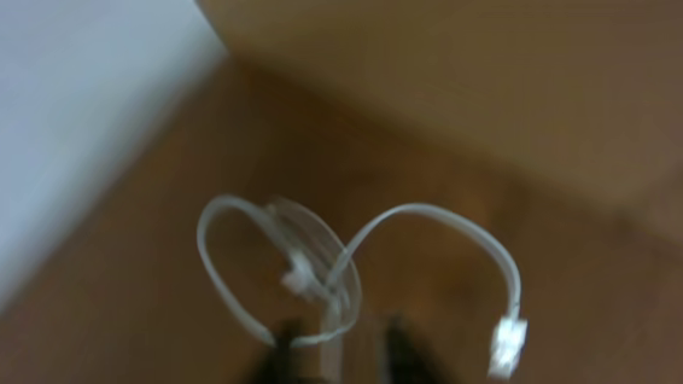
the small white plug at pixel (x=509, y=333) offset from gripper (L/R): Right by 13 cm.
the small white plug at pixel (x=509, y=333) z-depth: 28 cm.
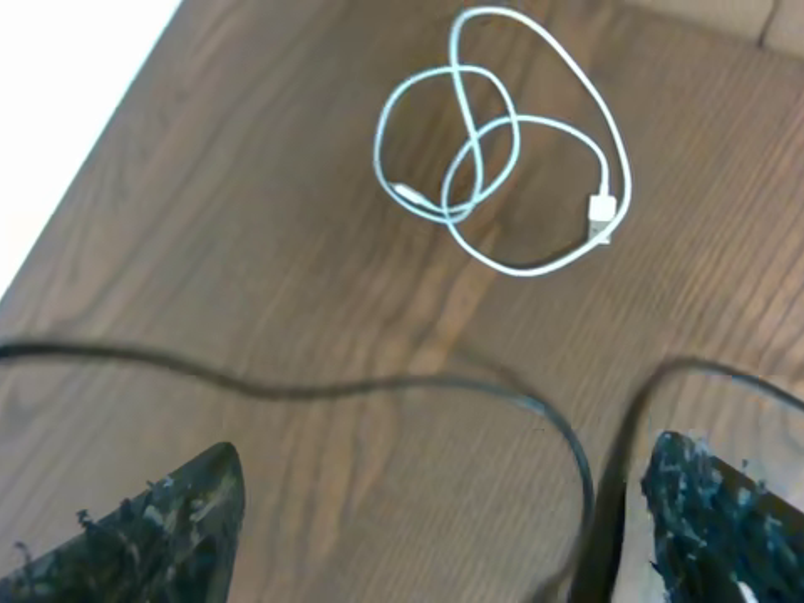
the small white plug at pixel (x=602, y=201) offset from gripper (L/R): Right by 9 cm.
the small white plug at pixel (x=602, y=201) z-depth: 31 cm.
